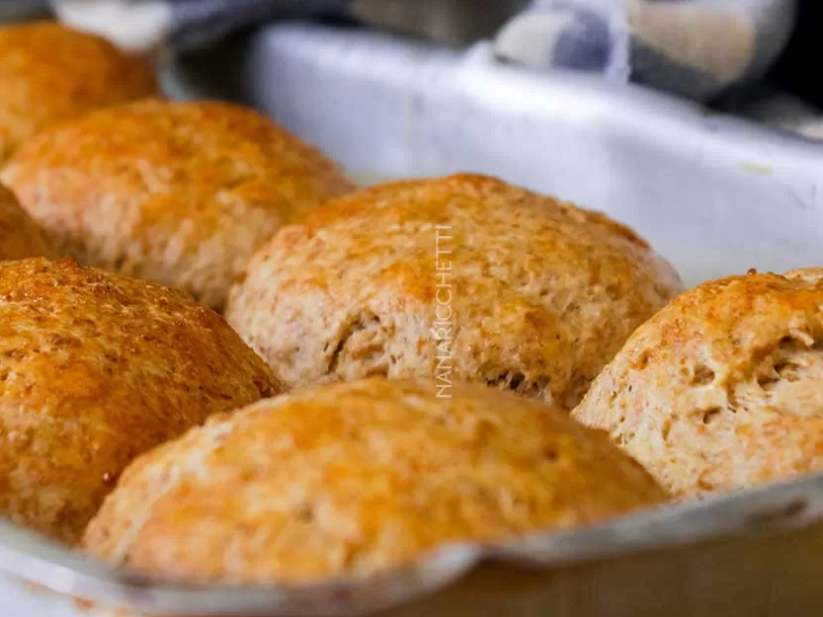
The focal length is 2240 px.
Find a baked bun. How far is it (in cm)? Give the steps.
Pixel: (360, 483)
Opposite edges: (89, 526), (629, 459)
Size in pixels = sqrt((629 - 89)^2 + (526 - 459)^2) = 544 px
True size ≈ 7.8 cm
Distance = focal length * true size / size in pixels = 2240 * 7.8 / 544 = 32.1 cm
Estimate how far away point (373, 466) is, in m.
0.318
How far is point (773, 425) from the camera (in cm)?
36.7
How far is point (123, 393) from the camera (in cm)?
37.2
